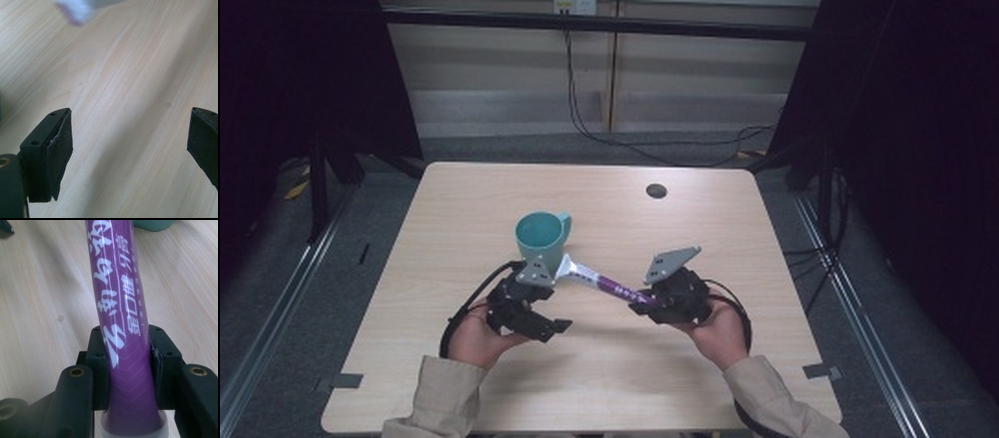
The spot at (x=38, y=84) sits 191 millimetres from the camera.
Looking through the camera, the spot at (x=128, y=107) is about 181 millimetres away.
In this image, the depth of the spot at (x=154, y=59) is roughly 203 millimetres.
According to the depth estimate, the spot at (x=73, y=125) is 174 millimetres from the camera.
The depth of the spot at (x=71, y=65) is 200 millimetres.
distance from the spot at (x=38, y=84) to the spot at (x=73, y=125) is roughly 56 millimetres
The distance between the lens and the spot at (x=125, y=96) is 186 millimetres.
